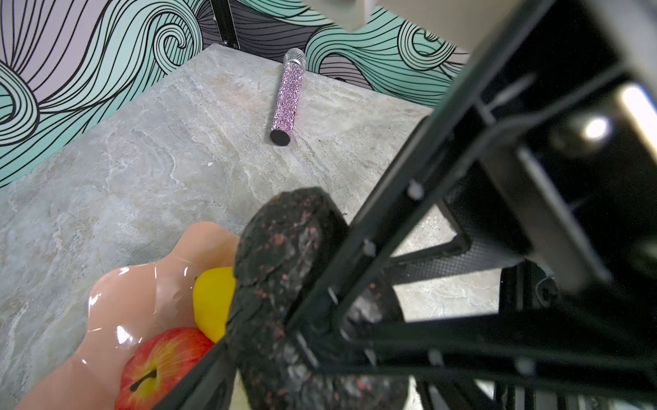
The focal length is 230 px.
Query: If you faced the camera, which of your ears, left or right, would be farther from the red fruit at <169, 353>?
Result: left
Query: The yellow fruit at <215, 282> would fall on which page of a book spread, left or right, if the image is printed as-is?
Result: left
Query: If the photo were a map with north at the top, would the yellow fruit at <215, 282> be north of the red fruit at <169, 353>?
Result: yes
